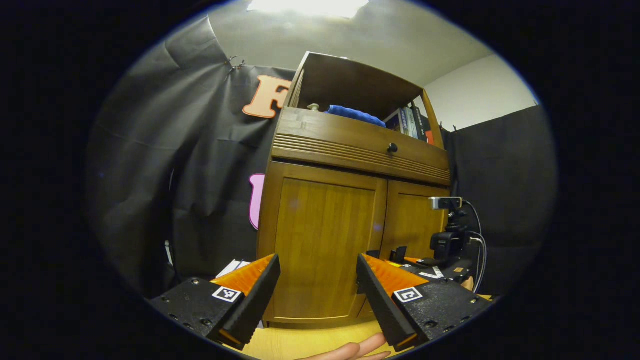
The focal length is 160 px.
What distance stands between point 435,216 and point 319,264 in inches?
14.69

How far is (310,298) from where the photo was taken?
286 millimetres

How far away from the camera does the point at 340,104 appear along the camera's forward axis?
2.463 feet

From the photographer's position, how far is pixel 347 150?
0.345 m

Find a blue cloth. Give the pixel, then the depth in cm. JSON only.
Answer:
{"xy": [350, 113], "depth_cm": 39.3}

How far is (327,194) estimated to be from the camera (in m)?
0.326

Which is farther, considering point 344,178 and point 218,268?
point 218,268

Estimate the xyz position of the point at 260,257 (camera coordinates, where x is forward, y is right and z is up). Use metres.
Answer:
(0.273, -0.118, -0.168)

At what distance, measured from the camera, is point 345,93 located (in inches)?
26.36

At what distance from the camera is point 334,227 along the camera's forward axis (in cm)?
32.0

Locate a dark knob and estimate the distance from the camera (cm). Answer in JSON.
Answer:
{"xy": [392, 148], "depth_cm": 35.1}

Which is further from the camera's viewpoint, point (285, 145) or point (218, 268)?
point (218, 268)

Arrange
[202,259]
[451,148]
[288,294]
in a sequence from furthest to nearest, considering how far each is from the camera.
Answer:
[451,148] → [202,259] → [288,294]

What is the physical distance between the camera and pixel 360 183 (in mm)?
343

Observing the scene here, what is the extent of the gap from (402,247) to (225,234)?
0.667 meters

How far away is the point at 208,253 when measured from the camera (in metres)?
0.523

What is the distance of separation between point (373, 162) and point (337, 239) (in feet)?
0.690

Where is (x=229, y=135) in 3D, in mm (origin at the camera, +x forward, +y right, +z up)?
(610, -405, 246)

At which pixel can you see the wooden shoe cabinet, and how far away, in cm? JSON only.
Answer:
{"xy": [324, 240], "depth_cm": 31.2}

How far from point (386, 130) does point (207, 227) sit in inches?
30.58
